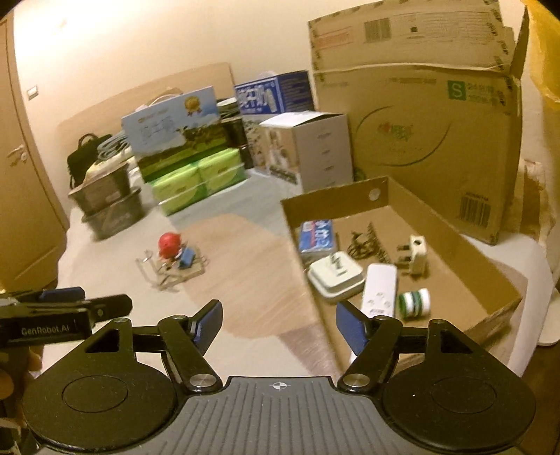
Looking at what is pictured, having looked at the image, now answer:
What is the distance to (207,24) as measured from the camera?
4.726 ft

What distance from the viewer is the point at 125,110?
136.3 cm

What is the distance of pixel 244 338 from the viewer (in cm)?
30.6

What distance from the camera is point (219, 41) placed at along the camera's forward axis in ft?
5.119

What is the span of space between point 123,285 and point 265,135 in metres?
0.411

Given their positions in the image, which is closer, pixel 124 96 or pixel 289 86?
pixel 289 86

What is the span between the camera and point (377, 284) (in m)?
0.306

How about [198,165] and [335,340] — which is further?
[198,165]

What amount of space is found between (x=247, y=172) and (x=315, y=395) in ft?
2.583

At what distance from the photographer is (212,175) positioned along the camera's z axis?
0.684 m

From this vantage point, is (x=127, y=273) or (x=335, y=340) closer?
(x=335, y=340)

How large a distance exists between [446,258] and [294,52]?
55.49 inches

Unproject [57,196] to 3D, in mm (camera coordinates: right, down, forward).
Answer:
(-1545, -317, 1331)

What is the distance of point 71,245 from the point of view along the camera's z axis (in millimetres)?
678

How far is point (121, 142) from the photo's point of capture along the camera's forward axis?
1.105 m

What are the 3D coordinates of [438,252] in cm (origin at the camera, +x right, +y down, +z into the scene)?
(24.2, 1.6, 34.0)

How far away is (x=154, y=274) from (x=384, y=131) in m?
0.497
